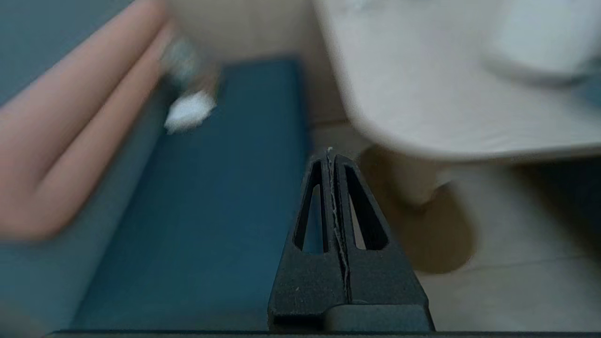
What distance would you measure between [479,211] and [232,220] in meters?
1.052

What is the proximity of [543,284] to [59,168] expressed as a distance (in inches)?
54.71

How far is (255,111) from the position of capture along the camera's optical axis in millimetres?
1073

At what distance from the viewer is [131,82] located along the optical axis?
33.97 inches

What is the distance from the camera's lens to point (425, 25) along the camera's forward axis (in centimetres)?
74.5

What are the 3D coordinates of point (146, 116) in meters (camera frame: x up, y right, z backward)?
(0.184, -0.492, -0.965)

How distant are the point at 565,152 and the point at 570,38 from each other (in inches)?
7.08

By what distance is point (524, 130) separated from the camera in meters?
0.431

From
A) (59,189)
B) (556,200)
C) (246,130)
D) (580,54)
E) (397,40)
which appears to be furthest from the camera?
(556,200)

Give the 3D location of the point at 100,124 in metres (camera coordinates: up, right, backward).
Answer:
(0.117, -0.468, -0.708)

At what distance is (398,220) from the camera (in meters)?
1.247

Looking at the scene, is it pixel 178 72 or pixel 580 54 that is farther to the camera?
pixel 178 72

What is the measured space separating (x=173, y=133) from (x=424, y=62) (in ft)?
2.633

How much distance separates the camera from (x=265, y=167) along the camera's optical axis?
848 millimetres

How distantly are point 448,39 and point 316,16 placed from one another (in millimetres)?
865

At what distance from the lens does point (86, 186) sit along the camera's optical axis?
2.032ft

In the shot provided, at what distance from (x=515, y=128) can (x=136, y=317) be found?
0.714 metres

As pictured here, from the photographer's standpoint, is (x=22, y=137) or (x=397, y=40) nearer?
(x=22, y=137)

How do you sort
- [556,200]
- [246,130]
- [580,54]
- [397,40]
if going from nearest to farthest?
[580,54]
[397,40]
[246,130]
[556,200]

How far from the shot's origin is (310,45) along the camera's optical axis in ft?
4.880

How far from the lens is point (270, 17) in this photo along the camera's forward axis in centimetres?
138.1

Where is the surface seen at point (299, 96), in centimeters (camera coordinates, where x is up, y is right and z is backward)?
(29.6, -0.7, -115.9)
